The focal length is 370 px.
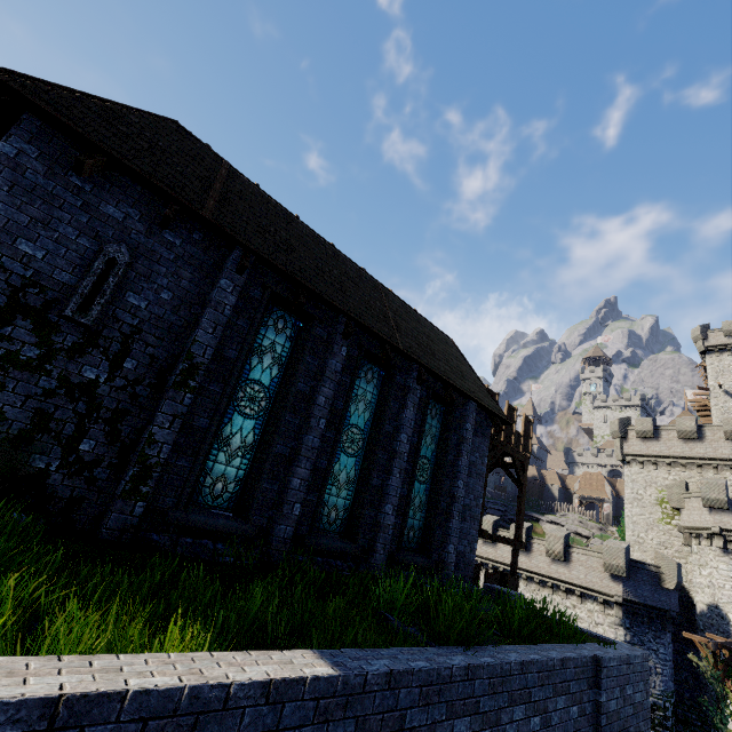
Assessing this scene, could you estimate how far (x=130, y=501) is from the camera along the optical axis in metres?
6.02

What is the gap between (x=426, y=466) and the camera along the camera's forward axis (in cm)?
1161

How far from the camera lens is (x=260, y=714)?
3.00 meters

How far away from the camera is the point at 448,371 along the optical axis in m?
12.8

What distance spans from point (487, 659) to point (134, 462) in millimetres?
6249

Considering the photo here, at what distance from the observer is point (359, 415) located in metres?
10.1

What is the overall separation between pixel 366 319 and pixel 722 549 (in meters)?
32.6

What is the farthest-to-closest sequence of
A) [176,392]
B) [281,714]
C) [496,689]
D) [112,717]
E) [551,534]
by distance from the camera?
[551,534]
[176,392]
[496,689]
[281,714]
[112,717]

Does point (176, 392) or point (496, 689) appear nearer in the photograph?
point (496, 689)

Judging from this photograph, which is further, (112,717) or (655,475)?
(655,475)

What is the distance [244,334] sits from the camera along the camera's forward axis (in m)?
7.91

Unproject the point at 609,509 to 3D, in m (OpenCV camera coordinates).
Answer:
(43.91, 25.93, 66.12)

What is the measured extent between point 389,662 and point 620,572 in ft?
95.7

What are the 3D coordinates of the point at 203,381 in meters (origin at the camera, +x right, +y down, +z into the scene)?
(-3.22, 0.30, 7.23)

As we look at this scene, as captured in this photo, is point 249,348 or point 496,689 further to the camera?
point 249,348

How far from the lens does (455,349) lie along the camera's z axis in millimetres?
15422

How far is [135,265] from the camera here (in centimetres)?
688

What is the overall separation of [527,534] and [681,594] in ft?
38.4

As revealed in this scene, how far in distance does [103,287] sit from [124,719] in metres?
6.24

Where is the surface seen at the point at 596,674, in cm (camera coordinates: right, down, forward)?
(459, 614, 729)

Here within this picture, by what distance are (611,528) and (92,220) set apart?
78.8 meters

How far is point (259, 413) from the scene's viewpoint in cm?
816

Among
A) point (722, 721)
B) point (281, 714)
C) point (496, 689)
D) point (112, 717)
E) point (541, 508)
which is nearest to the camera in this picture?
point (112, 717)
